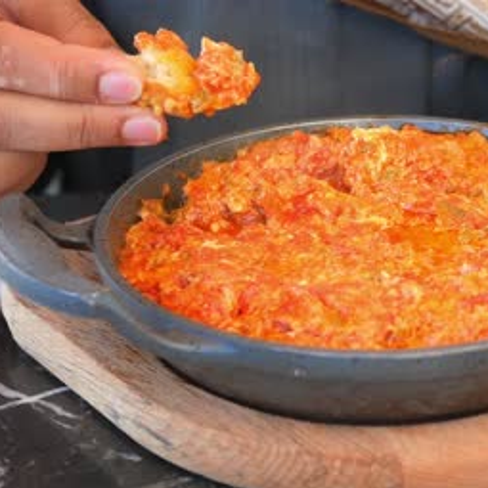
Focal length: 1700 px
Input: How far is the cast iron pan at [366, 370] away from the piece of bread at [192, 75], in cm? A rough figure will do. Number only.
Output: 15
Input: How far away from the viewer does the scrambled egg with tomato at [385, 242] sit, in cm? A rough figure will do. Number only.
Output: 57
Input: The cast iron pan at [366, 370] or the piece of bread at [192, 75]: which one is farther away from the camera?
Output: piece of bread
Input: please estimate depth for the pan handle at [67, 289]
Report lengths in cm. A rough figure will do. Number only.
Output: 51
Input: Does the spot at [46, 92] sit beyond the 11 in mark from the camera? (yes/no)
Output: yes
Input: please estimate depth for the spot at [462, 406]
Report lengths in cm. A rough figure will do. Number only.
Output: 52
